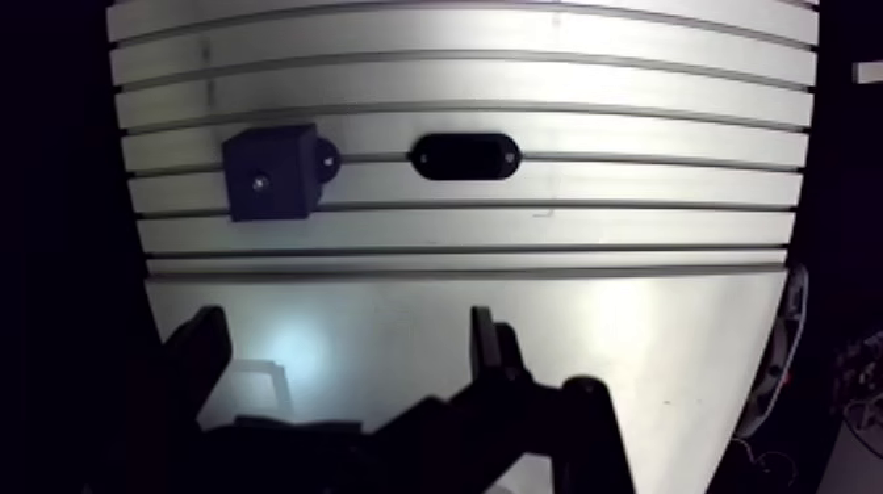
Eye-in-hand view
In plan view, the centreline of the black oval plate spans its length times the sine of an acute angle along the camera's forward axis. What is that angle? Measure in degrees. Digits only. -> 1
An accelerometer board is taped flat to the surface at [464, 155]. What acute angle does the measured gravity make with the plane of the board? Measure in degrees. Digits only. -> 81
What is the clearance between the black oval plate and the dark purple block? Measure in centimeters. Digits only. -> 6.8
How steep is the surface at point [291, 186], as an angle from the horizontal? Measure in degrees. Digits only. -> 1
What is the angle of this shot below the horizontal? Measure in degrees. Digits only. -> 69
